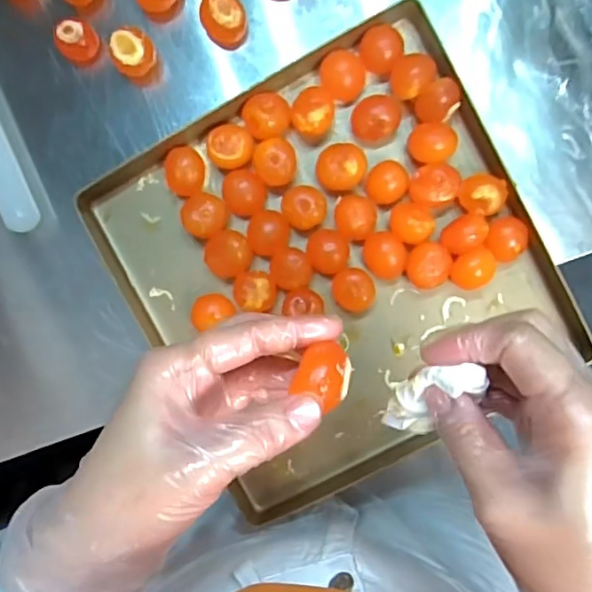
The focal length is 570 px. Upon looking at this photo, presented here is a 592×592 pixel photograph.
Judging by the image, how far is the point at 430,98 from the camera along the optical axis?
16.00 inches

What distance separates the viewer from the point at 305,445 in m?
0.433

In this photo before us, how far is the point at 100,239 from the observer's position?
43.4 centimetres

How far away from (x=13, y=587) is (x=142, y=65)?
349 millimetres

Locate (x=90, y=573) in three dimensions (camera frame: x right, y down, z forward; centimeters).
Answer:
(-7.8, 10.5, 20.6)

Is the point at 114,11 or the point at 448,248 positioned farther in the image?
the point at 114,11

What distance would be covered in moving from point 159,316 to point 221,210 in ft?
0.312

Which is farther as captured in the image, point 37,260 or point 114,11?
point 37,260

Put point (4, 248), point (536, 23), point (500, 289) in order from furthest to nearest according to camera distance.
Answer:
point (4, 248) → point (500, 289) → point (536, 23)

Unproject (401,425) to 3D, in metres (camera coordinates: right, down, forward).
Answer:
(0.047, 0.058, 0.252)

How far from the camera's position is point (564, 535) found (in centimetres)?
19.2

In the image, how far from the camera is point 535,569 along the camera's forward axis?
19.7 cm

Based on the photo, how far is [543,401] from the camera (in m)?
0.198

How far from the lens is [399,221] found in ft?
1.354

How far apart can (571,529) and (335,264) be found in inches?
10.11

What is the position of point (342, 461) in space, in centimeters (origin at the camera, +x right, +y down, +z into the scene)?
(3.5, 12.7, 42.7)

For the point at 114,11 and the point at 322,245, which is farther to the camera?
the point at 114,11

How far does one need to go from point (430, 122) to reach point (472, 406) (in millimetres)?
249

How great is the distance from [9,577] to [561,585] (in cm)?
20.8

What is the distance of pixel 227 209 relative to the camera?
0.425 meters

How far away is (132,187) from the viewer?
0.440 meters

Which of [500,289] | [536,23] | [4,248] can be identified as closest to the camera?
[536,23]

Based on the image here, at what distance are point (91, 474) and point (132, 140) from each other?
0.976ft
